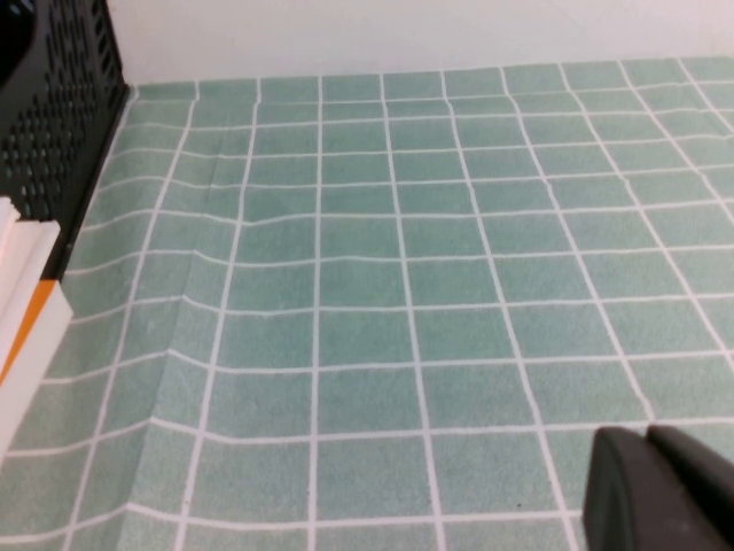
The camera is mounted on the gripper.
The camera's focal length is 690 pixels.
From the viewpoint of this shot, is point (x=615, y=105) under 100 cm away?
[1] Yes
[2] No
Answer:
1
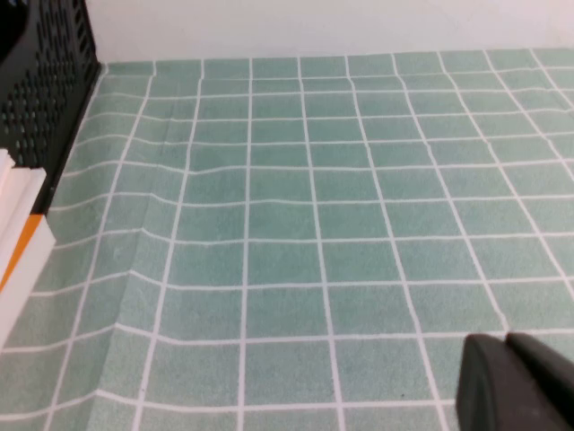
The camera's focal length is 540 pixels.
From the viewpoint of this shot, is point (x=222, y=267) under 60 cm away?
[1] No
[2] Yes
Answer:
2
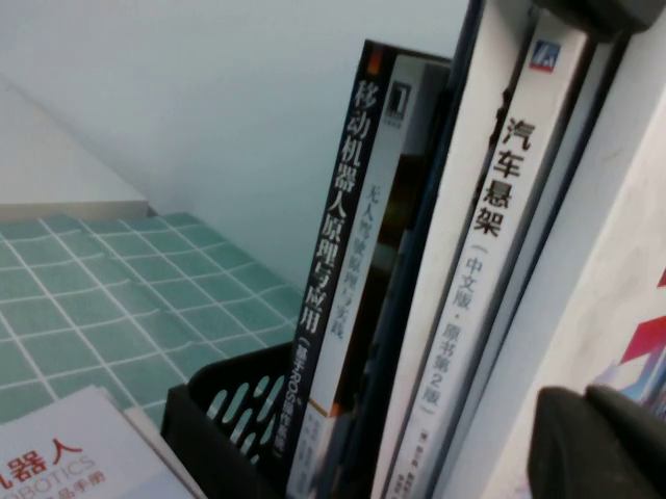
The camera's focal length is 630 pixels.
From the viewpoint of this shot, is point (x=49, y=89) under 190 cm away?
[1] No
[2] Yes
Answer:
2
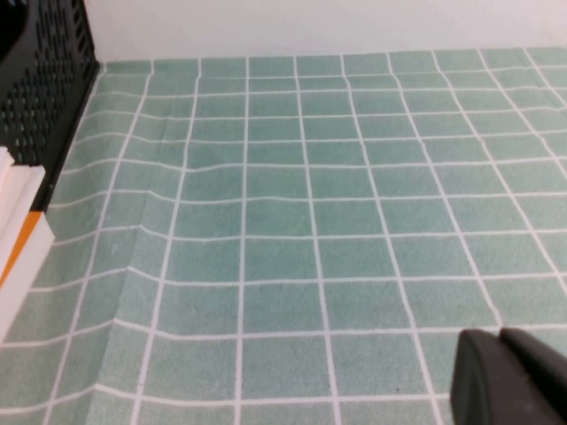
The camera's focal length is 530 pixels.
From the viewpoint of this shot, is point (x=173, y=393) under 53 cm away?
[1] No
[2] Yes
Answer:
2
